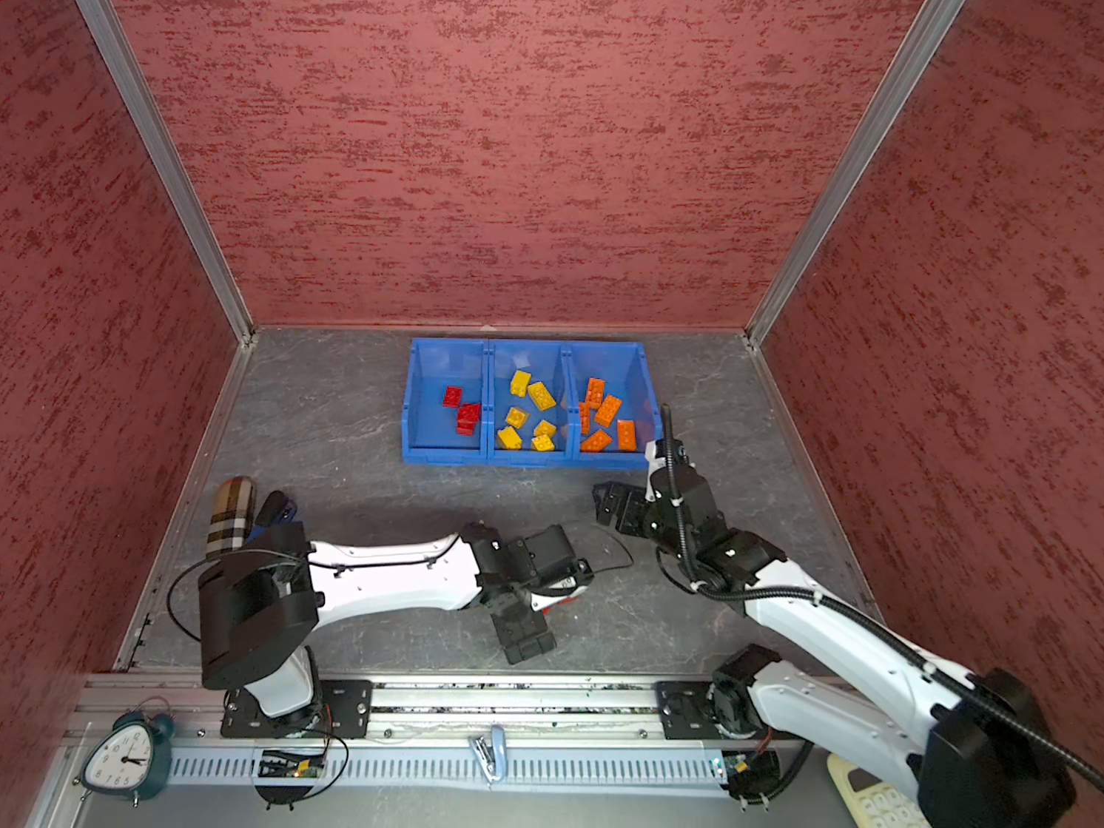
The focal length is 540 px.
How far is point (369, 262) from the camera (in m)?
1.13
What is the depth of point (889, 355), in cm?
87.8
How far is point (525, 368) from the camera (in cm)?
113.8
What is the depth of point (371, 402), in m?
1.11
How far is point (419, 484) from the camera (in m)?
0.99
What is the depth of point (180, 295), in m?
1.02
